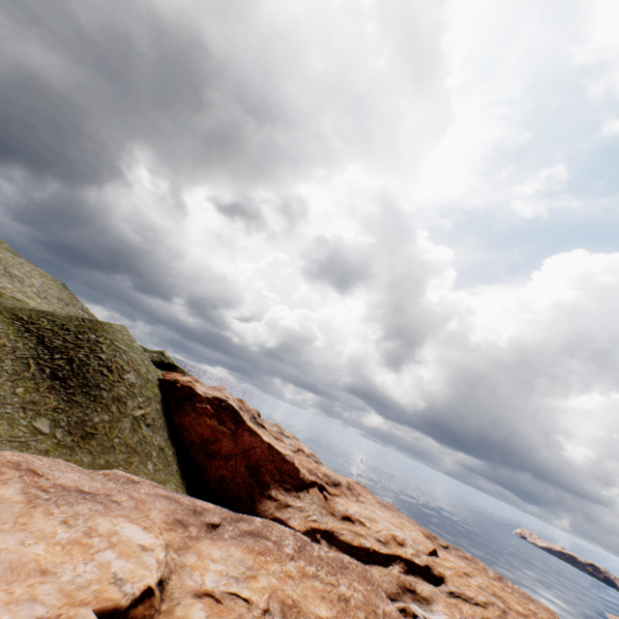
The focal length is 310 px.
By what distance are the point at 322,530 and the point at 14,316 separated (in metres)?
41.4

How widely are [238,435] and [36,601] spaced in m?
27.7

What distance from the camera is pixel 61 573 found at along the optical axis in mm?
13859

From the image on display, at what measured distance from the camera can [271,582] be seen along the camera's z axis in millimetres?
20703

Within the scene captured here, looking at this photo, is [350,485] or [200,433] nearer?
[200,433]

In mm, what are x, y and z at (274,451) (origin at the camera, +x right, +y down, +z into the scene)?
(-4684, 18799, 41062)

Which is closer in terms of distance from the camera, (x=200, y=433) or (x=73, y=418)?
(x=73, y=418)

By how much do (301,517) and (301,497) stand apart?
161 inches

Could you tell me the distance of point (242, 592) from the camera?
62.9 feet

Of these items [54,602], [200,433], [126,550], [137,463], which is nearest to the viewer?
[54,602]

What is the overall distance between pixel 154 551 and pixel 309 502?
1075 inches

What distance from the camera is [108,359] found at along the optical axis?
112 feet

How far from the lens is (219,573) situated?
1986cm

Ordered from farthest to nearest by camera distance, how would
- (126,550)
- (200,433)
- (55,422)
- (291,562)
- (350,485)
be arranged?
(350,485) → (200,433) → (55,422) → (291,562) → (126,550)

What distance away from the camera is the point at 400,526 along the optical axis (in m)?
48.1

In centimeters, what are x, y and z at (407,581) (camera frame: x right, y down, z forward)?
(877, 2432, 2764)

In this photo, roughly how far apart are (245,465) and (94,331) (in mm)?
24021

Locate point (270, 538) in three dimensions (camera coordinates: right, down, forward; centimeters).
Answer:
(-313, 1830, 2477)

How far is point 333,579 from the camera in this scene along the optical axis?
23.3m

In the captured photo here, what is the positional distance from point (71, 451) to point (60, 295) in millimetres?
49454

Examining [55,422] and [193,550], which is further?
[55,422]

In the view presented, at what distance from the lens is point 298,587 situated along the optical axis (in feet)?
70.1

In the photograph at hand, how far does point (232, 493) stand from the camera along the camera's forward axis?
3575 centimetres
